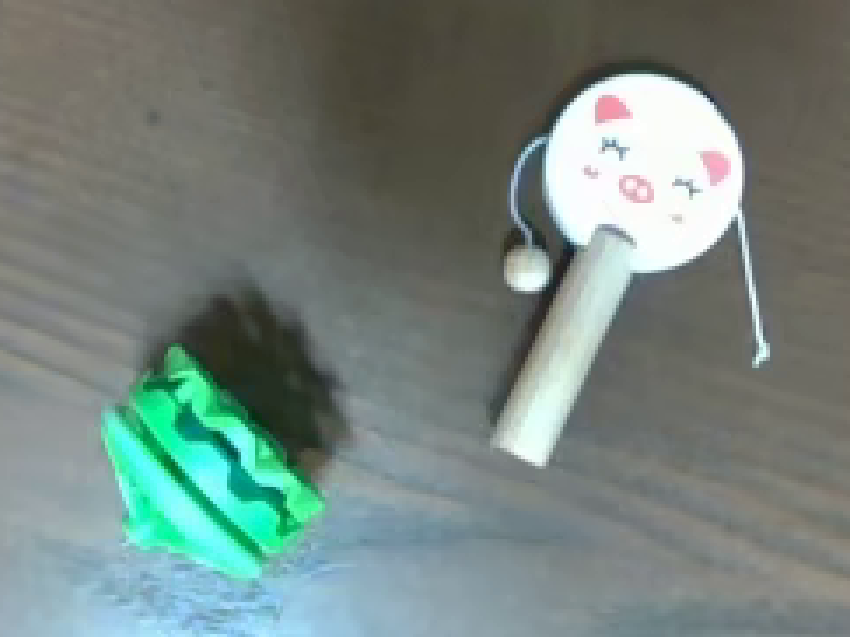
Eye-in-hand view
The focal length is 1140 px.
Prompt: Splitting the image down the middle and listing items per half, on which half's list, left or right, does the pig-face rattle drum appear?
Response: right

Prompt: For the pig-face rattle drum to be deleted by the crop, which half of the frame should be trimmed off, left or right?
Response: right

